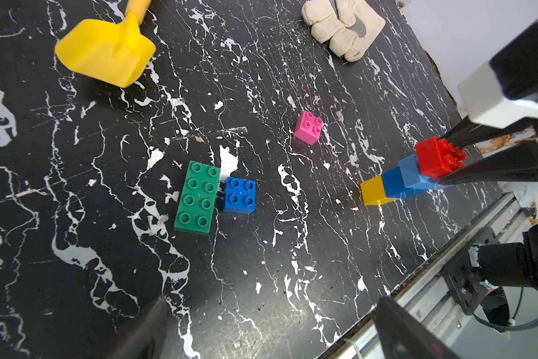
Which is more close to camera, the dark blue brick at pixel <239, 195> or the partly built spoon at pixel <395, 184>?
That's the dark blue brick.

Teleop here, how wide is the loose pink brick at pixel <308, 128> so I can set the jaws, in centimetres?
Close to 3.6 centimetres.

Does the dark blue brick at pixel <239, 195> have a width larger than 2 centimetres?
yes

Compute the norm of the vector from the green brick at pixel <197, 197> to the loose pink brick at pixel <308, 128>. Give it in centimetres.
I get 16.8 centimetres.

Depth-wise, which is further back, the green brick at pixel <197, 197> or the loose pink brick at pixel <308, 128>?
The loose pink brick, by depth.

